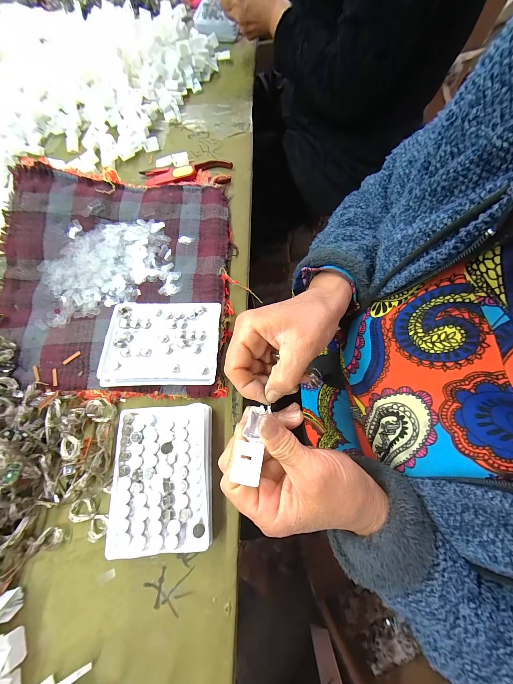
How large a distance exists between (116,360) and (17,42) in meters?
0.671

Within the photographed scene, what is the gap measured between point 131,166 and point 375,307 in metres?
0.485

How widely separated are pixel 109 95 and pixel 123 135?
0.084 meters

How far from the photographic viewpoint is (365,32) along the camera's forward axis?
40.1 centimetres

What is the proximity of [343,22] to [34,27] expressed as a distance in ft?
1.862

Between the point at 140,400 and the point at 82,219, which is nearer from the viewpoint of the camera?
the point at 140,400

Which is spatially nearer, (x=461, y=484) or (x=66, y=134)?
(x=461, y=484)

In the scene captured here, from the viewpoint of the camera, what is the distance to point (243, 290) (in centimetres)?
33.1

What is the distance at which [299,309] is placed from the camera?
0.196 meters

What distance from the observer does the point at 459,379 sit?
180 mm

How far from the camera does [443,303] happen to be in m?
0.176

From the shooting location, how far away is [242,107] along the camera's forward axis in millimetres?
485

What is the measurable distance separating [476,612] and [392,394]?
6.08 inches

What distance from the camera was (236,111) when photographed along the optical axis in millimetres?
478

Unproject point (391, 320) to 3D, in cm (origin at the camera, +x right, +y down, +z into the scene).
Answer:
(11.6, -1.8, 20.8)

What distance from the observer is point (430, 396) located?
202mm

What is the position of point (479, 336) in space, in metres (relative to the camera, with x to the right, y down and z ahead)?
(0.158, -0.004, 0.171)

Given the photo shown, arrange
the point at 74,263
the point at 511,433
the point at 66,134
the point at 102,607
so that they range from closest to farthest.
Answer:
1. the point at 511,433
2. the point at 102,607
3. the point at 74,263
4. the point at 66,134

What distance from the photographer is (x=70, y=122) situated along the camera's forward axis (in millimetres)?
470

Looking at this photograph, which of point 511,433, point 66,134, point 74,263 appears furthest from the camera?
point 66,134

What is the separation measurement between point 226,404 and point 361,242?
0.227m

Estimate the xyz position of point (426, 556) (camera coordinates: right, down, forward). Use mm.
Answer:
(119, 150, 169)

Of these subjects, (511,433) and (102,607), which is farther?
(102,607)
